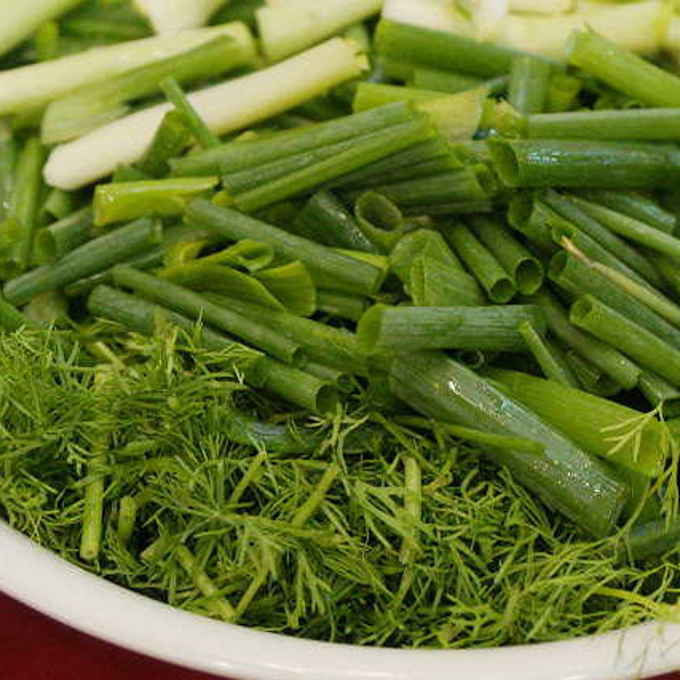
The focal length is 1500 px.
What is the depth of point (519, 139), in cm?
28.0
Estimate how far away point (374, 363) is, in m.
0.263
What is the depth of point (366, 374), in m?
0.264
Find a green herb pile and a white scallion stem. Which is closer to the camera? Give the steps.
Green herb pile: pixel (412, 254), depth: about 27.2 cm
White scallion stem: pixel (211, 109), depth: about 30.3 cm
Depths: 27.2 < 30.3
Closer: green herb pile
